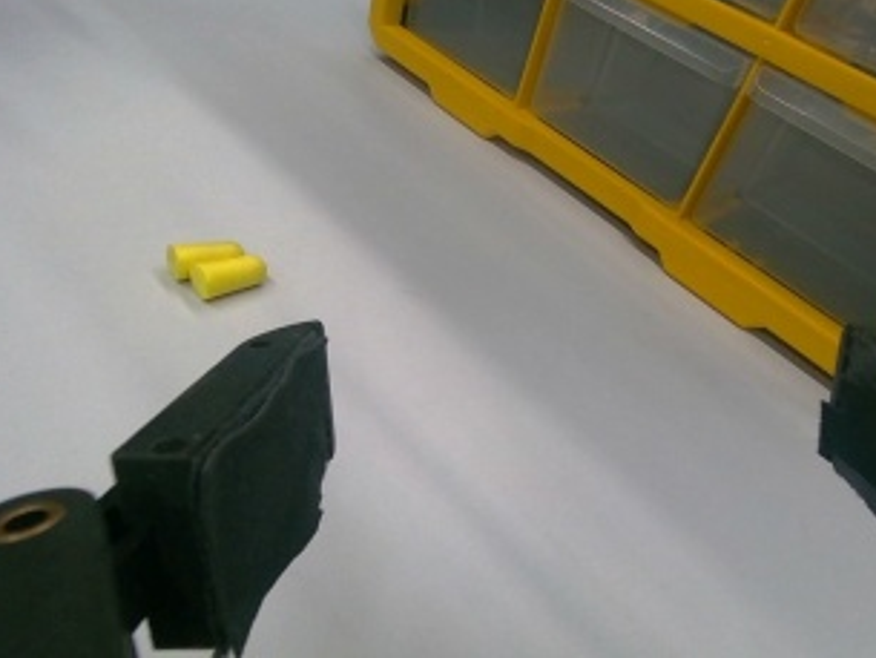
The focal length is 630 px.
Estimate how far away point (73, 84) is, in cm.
29.2
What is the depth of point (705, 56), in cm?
28.0
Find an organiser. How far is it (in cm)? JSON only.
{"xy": [641, 76], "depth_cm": 30.8}
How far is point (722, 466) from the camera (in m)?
0.228
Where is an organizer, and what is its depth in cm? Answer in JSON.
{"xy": [831, 196], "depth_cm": 26.6}
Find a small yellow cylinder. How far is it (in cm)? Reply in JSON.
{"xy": [228, 277], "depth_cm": 21.4}
